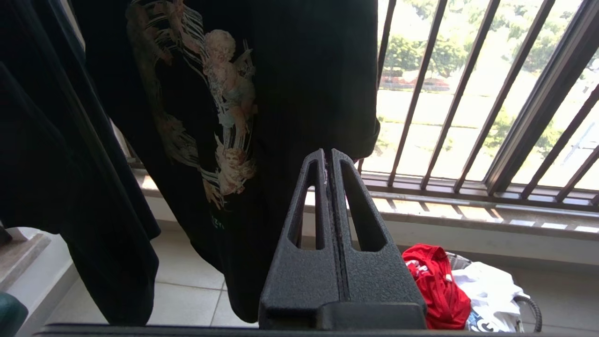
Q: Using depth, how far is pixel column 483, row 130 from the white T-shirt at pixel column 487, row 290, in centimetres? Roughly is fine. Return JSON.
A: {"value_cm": 49}
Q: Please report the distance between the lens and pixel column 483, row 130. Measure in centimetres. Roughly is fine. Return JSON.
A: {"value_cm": 97}
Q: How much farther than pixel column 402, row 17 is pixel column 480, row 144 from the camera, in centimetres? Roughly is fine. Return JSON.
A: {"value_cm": 21}
